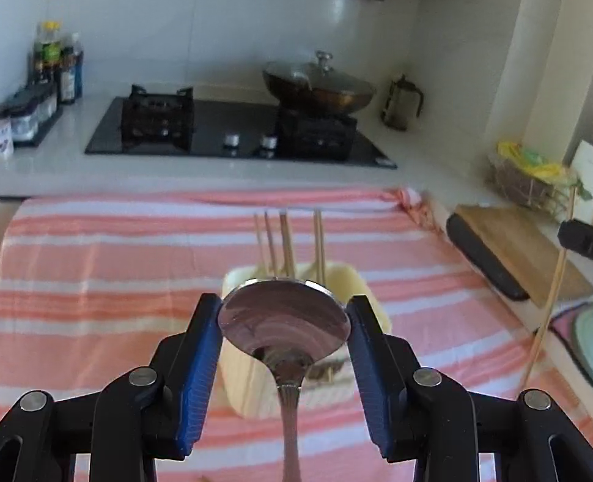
- i need the depth for point (140, 298)
Use a full sentence.
- The camera's distance to point (140, 298) comes out to 504 millimeters.
- Given point (421, 338) and point (299, 254), return the one closer to the camera. Use a full sentence.
- Between point (421, 338) and point (299, 254), the one that comes first in depth is point (421, 338).
- Please tell me the depth of point (113, 73) as seen from the camera. Use a full sentence.
- Point (113, 73) appears at a camera distance of 1031 millimeters.
- What is the depth value of point (198, 478)? Use a full sentence.
- Point (198, 478) lies at roughly 325 millimeters from the camera.
